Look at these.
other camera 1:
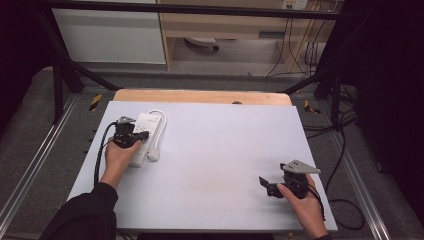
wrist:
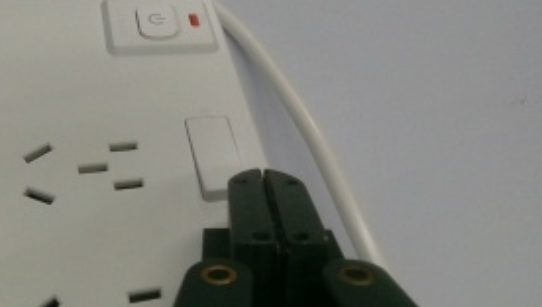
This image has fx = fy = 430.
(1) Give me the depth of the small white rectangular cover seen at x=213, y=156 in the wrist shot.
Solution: Its depth is about 12.4 centimeters.
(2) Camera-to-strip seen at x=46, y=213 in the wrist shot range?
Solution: Roughly 10.2 centimeters from the viewpoint.
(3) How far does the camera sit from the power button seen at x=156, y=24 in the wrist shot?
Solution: Somewhere near 14.9 centimeters.
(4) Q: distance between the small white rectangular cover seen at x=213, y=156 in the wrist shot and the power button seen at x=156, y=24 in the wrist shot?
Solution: The distance is about 5.7 centimeters.
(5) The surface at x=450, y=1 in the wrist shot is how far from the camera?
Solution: About 26.2 centimeters.
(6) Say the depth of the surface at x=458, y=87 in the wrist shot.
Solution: About 21.8 centimeters.
